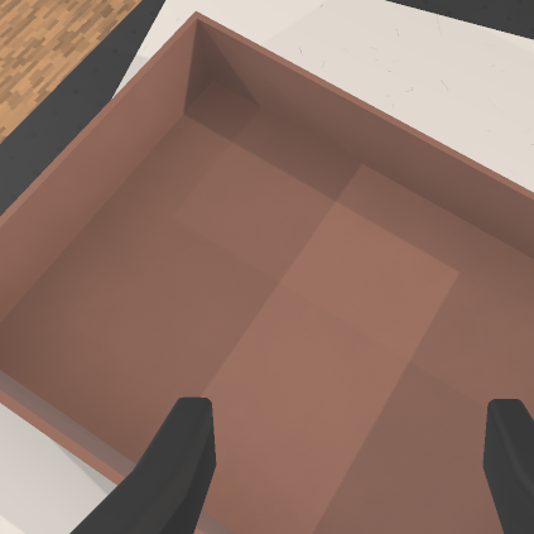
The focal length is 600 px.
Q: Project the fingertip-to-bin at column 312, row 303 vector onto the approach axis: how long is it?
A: Roughly 15.2 cm.
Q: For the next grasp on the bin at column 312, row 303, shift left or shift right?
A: Left for the bin at column 312, row 303.
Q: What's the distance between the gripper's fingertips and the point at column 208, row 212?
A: 19.4 cm, roughly.
